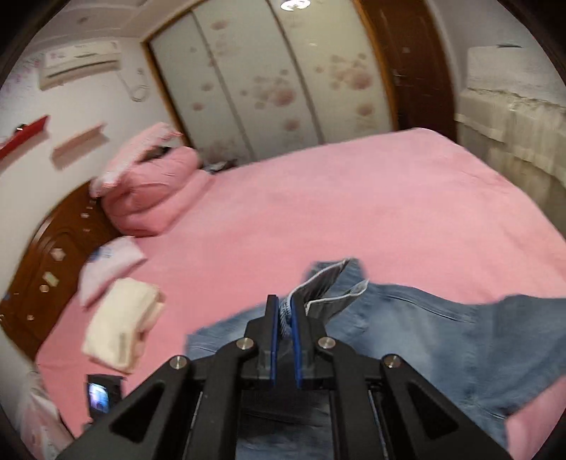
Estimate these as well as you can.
Question: Determine whether the wardrobe @ [265, 78] is located at a distance greater than 2000 millimeters from the camera. (Y/N)
Answer: N

Question: Find the distance between the bed @ [318, 212] and the camera. Use mm. Tell me briefly.
Answer: Estimated at 632 millimeters.

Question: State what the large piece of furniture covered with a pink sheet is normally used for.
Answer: sleeping or resting

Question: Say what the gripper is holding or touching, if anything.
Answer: The gripper is holding part of a blue garment.

Question: Compute the depth of the point at [104, 241] in camera coordinates. Use mm. Tell me briefly.
Answer: About 965 millimeters from the camera.

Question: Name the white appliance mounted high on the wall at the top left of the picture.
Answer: air conditioner

Question: Calculate the distance from the jacket @ [442, 340] to the bed @ [318, 212]. Use mm. Tell me briefly.
Answer: 477 millimeters

